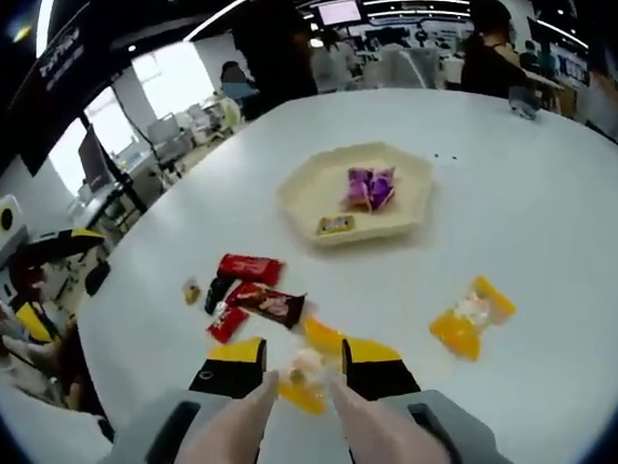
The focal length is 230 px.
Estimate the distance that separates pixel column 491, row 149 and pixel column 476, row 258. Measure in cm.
about 27.5 cm

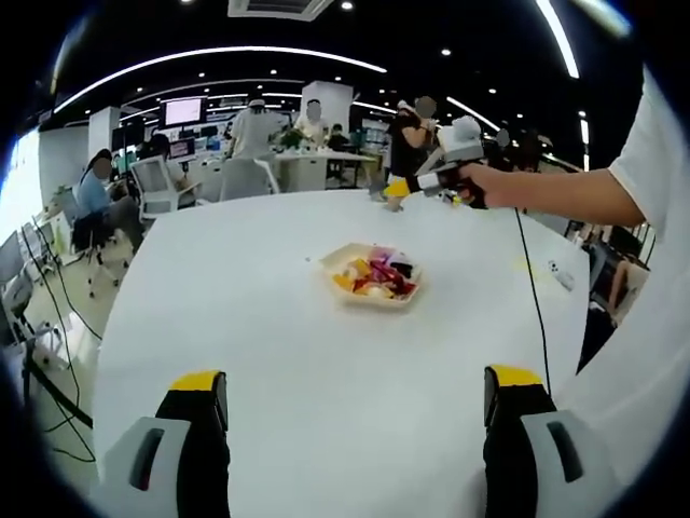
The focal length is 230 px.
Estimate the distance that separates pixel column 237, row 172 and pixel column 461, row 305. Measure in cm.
about 146.8 cm

